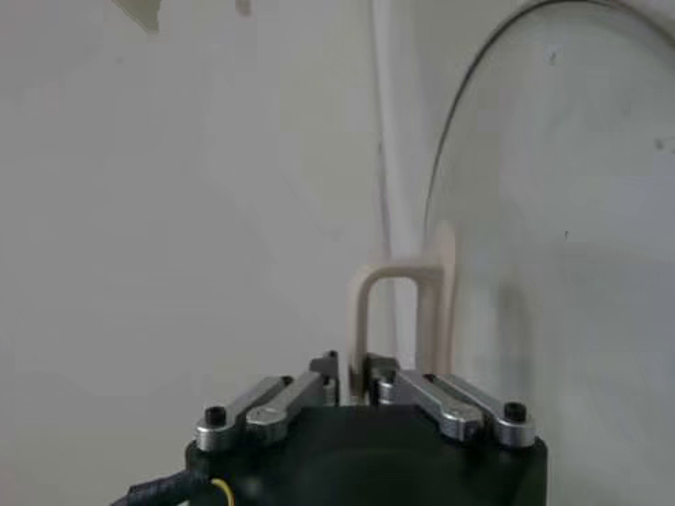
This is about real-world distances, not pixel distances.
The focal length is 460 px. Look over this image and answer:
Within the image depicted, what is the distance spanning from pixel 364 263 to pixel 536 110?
40.5cm

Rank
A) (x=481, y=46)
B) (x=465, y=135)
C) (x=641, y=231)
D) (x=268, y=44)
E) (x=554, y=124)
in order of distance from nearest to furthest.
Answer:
(x=641, y=231) < (x=554, y=124) < (x=481, y=46) < (x=465, y=135) < (x=268, y=44)

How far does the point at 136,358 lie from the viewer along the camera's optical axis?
0.588 metres

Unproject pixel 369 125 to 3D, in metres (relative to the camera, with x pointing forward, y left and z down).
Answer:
(0.575, -0.039, -0.160)

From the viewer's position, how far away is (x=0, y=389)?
1.898ft

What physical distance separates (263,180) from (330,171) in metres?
0.086

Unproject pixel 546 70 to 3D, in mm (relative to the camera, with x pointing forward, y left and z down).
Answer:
(190, -86, -75)

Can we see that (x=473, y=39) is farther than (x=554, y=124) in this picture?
Yes

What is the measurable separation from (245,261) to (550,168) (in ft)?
1.462

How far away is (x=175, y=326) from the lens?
0.588 metres

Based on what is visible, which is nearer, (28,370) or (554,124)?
(554,124)

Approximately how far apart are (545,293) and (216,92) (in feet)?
1.574

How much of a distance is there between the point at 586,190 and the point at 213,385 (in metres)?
0.538

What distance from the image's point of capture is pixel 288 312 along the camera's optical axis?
1.955 ft

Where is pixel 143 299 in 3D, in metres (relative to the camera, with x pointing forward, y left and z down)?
(0.581, 0.253, 0.060)

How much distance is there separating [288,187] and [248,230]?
7.5 cm

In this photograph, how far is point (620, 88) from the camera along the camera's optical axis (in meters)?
0.151

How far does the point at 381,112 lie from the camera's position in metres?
0.551

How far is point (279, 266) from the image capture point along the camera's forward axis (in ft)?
1.931

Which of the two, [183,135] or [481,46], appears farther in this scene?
[183,135]

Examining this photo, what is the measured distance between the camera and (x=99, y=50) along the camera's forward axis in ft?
1.794

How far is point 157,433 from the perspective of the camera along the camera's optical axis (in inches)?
23.66

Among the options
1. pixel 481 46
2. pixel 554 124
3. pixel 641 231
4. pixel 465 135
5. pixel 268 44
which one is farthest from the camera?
pixel 268 44
